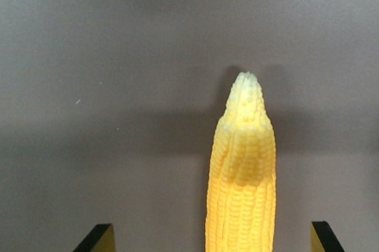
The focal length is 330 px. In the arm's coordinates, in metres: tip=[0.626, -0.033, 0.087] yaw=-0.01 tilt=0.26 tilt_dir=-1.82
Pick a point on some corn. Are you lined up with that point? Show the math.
Corn: at (241, 208)
Spot straight below the gripper: (221, 176)
Gap right in the image ≈ 0.012 m
Gap up in the image ≈ -0.022 m
Image right, in the arm's axes = (cos(yaw), sin(yaw)) = (cos(-0.01), sin(-0.01)) = (1.000, -0.010)
Image up, in the arm's axes = (-sin(yaw), cos(yaw)) = (0.010, 1.000)
Move = gap right × image right + gap up × image up = 0.012 × (1.000, -0.010) + (-0.022) × (0.010, 1.000) = (0.012, -0.022) m
New position = tip + move = (0.626, -0.033) + (0.012, -0.022) = (0.638, -0.055) m
Length of the move = √(0.012² + (-0.022)²) = 0.025 m
Lined up (within 0.02 m)? 0.025 ≥ 0.02, so no
